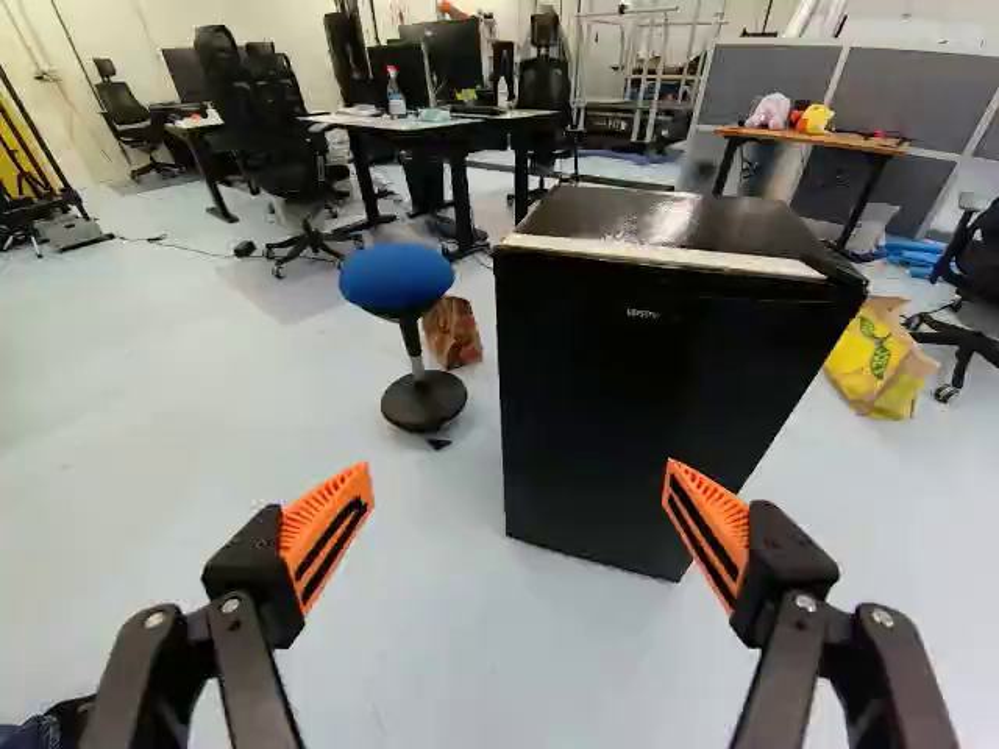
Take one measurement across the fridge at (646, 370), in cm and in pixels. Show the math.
Actual size ≈ 51.7 cm
Endpoints: (493, 270), (767, 450)
Size in the image = sqrt((767 - 493)^2 + (450 - 270)^2) = 328 px
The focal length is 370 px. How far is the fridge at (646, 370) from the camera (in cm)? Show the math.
Distance = focal length * actual size / size in the image = 370 * 51.7 / 328 = 58.3 cm
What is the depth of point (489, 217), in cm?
320.6
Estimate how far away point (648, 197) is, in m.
0.720
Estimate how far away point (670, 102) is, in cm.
463.8
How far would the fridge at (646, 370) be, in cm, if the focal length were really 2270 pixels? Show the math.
Distance = focal length * actual size / size in the image = 2270 * 51.7 / 328 = 357.8 cm
